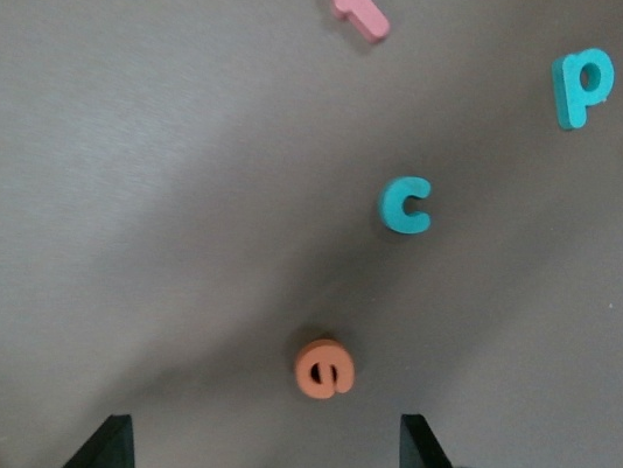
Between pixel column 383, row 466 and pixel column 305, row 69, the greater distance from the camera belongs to pixel column 383, row 466.
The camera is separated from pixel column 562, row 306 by 22.2cm.
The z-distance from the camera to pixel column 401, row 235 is 20.2cm.
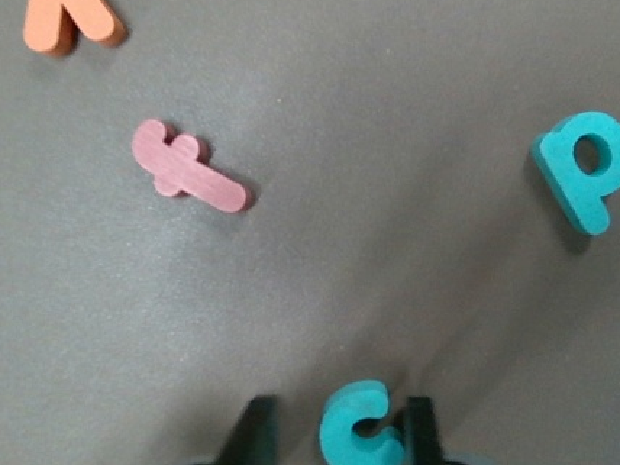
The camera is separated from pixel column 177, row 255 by 15.7cm.
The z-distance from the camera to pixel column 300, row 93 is 15.4cm.
